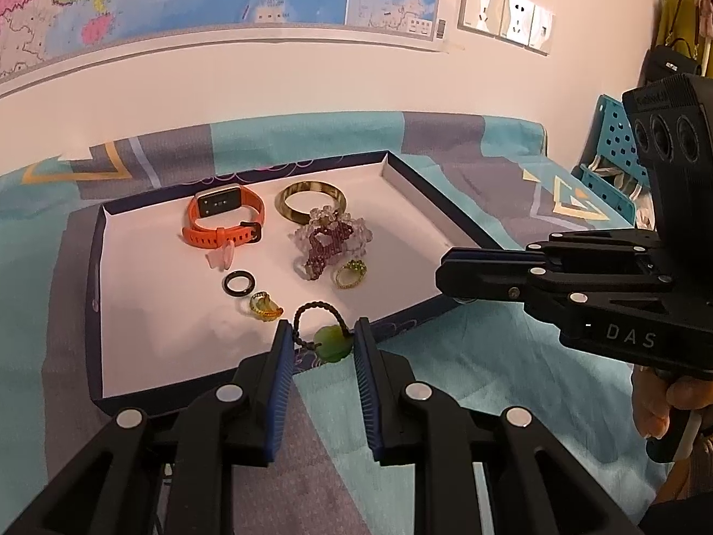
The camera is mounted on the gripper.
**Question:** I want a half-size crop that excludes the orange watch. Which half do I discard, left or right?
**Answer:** left

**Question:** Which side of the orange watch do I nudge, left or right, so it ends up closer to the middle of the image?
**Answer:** left

